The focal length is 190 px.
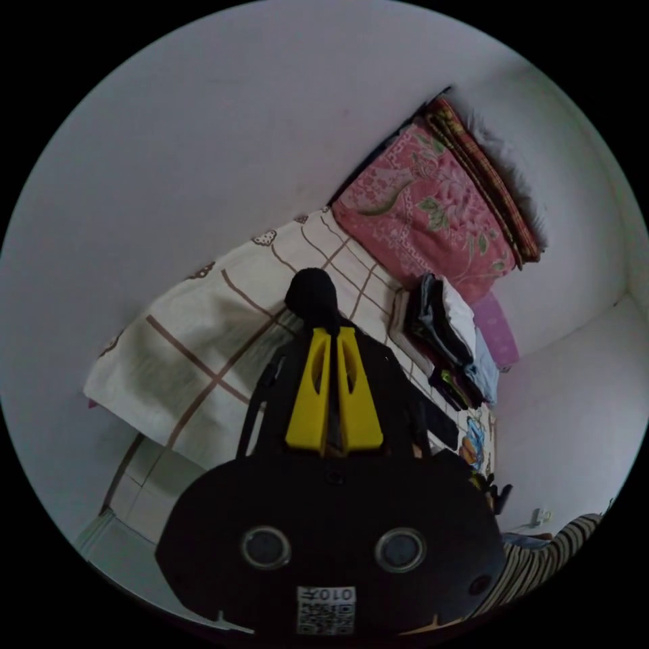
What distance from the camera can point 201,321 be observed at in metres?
0.436

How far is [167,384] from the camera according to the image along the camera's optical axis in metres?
0.345

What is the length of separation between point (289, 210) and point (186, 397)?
75.1 cm

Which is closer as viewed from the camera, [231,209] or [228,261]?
[231,209]

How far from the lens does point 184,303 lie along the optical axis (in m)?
0.411

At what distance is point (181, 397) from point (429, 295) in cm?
110.2

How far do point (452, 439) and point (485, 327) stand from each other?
159.3cm

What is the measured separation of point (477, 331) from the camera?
1015 millimetres

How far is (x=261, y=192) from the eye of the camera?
43.1cm

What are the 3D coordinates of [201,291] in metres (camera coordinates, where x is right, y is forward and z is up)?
(-0.353, 0.455, 0.109)

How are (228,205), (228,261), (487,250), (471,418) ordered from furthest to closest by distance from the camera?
1. (471,418)
2. (487,250)
3. (228,261)
4. (228,205)

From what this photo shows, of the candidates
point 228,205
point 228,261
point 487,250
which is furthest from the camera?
point 487,250

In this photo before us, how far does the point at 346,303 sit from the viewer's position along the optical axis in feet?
2.901

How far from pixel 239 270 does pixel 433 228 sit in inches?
39.70

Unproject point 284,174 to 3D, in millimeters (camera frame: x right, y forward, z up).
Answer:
(-129, 446, 465)

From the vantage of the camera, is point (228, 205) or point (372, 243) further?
point (372, 243)

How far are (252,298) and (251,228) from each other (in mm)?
240

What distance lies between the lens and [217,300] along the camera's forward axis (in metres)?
0.486

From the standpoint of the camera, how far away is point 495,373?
1.046 meters

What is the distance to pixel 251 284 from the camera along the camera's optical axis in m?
0.593

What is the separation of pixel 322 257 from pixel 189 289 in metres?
0.657

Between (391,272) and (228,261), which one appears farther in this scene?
(391,272)

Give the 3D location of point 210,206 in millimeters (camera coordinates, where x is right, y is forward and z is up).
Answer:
(-258, 315, 271)
